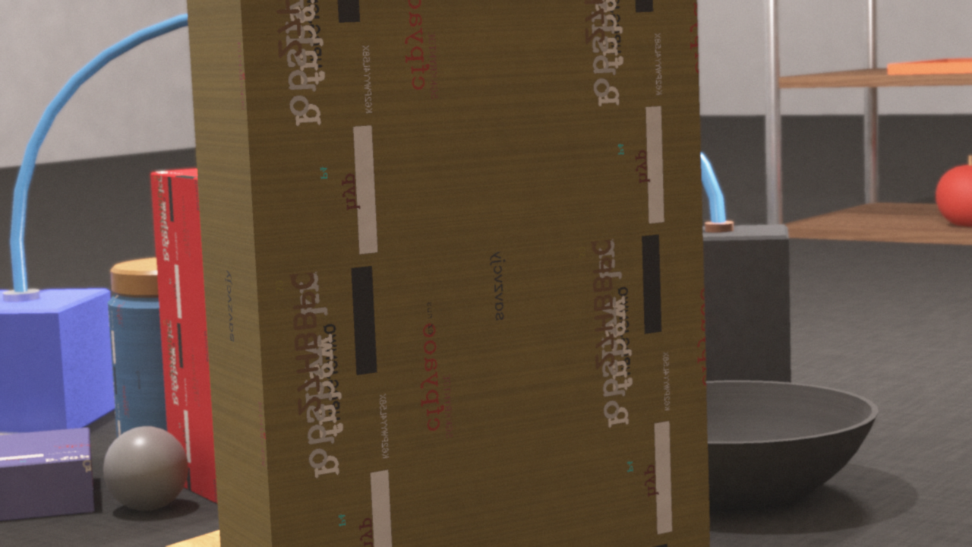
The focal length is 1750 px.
1. Now find how far the ball at (x=146, y=468) is from the spot at (x=406, y=499). Answer in cm.
27 centimetres.
2. Can you tell me which is farther away, the spot at (x=934, y=264) or the spot at (x=314, y=270)?
The spot at (x=934, y=264).
3. What is the distance between the spot at (x=809, y=377) and the spot at (x=610, y=76), measured point to point (cm)?
55 centimetres.
4. Which is farther away in this picture, the spot at (x=406, y=499) or the ball at (x=146, y=468)?
The ball at (x=146, y=468).
5. is the spot at (x=411, y=68) behind the spot at (x=773, y=436) depth-wise
No.
